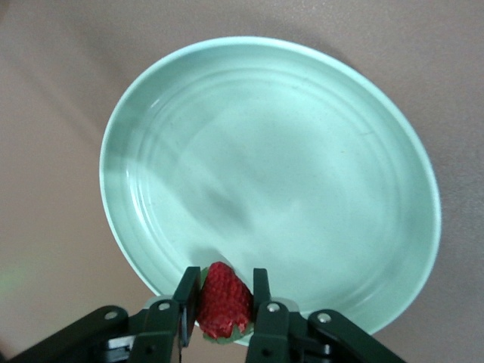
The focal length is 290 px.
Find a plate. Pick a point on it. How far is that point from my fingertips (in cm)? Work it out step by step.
Where the fingertips would meet: pixel (226, 295), depth ≈ 16.4 cm
Plate: pixel (252, 153), depth ≈ 17.5 cm
Forward = object depth - fingertip depth = 17.5 - 16.4 = 1.1 cm
Right of the fingertips ≈ 1.5 cm
Down from the fingertips ≈ -8.1 cm
Distance = sqrt(forward^2 + right^2 + down^2) = sqrt(1.1^2 + 1.5^2 + (-8.1)^2) = 8.3 cm
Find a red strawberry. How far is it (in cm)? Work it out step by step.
Location: (224, 315)
Opposite edges: (221, 343), (230, 268)
Apparent size = sqrt((230 - 221)^2 + (343 - 268)^2) = 76 px
Actual size ≈ 3.7 cm
Depth = focal length * actual size / apparent size = 290 * 3.7 / 76 = 14.1 cm
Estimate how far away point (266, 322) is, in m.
0.108
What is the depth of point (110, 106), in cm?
19.8
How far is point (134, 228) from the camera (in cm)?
21.2
